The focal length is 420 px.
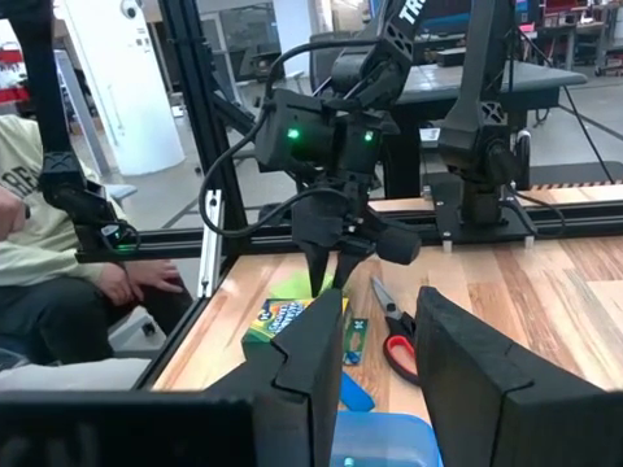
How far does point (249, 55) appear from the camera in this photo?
458.4 cm

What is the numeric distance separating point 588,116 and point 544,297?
4.541 m

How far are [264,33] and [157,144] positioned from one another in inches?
69.69

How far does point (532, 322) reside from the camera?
16.46 inches

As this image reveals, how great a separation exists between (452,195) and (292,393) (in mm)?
675

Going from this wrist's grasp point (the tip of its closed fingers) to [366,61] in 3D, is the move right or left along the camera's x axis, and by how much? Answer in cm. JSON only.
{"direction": "right", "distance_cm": 3.9}

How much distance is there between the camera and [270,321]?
44.1 cm

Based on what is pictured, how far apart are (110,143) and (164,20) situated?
144.80 inches

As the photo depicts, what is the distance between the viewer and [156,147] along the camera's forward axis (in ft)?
12.666

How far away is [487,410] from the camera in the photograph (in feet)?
0.199

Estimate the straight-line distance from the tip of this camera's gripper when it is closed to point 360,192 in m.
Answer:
0.329

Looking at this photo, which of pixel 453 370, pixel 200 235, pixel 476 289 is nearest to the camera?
pixel 453 370

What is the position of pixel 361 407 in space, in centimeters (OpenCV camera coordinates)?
(4.3, 14.9, 35.3)

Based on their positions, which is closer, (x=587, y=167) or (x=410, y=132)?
(x=410, y=132)

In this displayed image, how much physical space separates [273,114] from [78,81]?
13.715ft

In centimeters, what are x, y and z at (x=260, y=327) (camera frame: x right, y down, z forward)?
(-5.2, 9.7, 43.6)

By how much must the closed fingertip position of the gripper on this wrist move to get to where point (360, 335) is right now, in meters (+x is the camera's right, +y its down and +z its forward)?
(0.036, 0.089, 0.335)

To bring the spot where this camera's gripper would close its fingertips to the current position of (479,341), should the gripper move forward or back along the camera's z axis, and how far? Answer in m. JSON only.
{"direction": "back", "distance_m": 0.037}

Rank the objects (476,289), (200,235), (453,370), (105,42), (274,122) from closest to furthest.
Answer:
(453,370) < (274,122) < (476,289) < (200,235) < (105,42)

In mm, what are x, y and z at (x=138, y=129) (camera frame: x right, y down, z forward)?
(-1523, -922, 3774)

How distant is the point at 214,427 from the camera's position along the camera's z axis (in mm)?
34

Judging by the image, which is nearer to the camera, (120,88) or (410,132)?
(410,132)

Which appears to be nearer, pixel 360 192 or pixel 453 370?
pixel 453 370

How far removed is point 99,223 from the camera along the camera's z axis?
66.3 cm

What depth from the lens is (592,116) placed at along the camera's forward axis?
157.38 inches

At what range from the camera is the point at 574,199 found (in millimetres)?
647

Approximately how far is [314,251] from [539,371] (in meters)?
0.409
